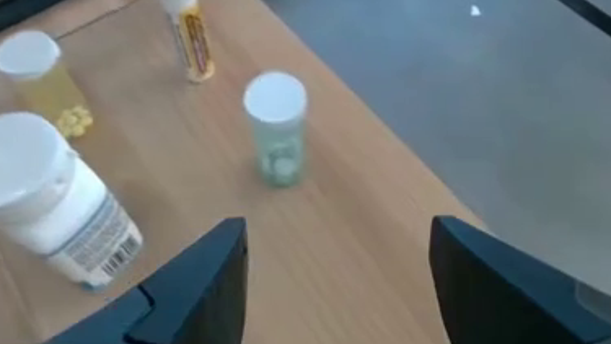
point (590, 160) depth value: 140.7 centimeters
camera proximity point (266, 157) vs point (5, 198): point (5, 198)
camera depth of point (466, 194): 136.4 centimeters
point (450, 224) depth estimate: 10.2 centimeters
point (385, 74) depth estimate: 156.3 centimeters
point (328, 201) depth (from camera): 26.7 centimeters
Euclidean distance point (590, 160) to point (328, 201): 136.4 centimeters
